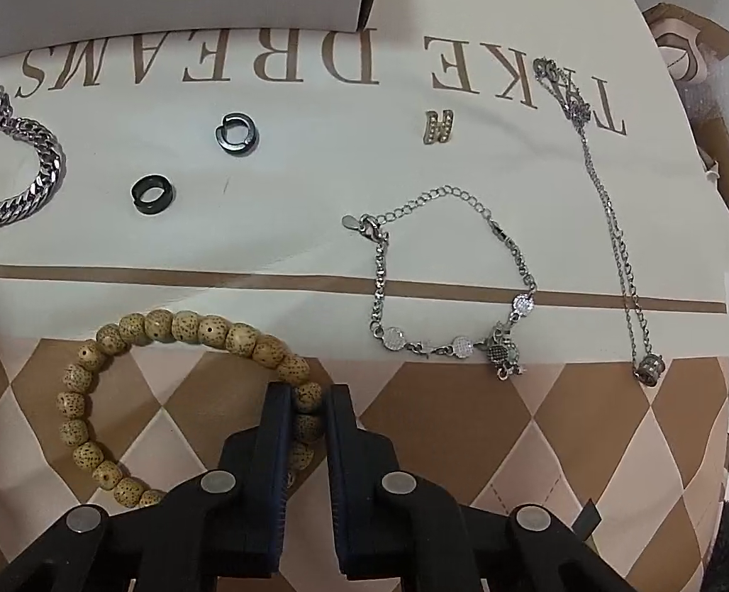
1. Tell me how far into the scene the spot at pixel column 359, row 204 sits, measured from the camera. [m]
The spot at pixel column 359, row 204 sits about 0.14 metres away.
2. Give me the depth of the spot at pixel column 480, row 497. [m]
0.13 metres or so.
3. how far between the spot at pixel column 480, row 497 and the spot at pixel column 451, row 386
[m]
Just about 0.04 metres.
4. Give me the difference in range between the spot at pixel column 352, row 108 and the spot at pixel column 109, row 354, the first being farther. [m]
The gap is 0.02 metres.
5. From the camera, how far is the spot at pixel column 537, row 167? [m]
It's roughly 0.15 metres from the lens.
